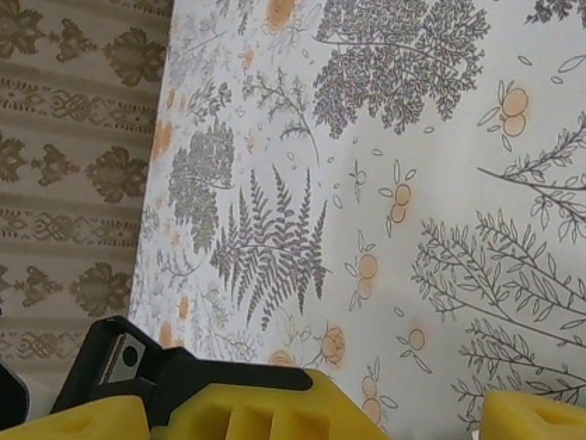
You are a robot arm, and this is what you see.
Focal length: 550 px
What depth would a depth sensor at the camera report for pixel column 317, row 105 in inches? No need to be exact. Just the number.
12

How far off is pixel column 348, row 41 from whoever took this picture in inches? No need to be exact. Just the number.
11

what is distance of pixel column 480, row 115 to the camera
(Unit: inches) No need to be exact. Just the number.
8

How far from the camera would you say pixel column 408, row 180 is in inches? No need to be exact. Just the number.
9

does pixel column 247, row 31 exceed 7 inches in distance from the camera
yes

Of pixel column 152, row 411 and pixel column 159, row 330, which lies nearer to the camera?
pixel column 152, row 411

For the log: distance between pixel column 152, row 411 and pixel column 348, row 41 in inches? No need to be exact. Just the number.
8

